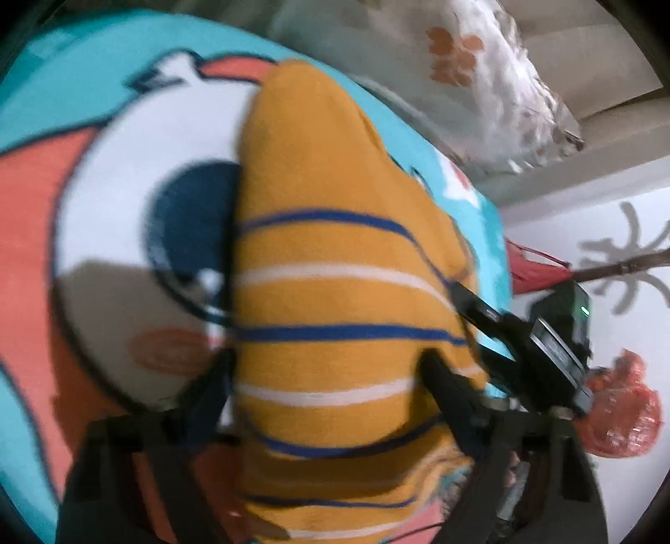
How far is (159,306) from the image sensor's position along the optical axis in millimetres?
96

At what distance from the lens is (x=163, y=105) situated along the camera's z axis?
0.10 meters

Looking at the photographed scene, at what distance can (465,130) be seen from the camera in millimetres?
277

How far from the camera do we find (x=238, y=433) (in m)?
0.10

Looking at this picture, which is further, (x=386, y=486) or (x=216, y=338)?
(x=216, y=338)

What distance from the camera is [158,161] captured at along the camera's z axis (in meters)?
0.10

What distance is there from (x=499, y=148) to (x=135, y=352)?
0.48 meters

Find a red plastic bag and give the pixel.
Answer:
[623, 413]

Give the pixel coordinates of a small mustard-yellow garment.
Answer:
(336, 293)

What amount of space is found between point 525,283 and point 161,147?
0.89 m

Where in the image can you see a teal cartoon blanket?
(51, 84)

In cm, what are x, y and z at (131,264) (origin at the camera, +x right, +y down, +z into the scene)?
(-8.8, -0.7, 8.9)

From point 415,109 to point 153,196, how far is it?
0.30 m

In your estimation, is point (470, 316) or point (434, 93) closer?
point (470, 316)

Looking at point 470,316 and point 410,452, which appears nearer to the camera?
point 410,452

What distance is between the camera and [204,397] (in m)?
0.07

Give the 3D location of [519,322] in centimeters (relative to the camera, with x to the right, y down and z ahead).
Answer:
(13.0, 3.0, 14.0)

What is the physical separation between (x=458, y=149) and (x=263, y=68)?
12.14 inches

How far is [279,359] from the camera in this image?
0.277 ft

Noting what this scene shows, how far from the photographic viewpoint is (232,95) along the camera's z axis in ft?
0.43
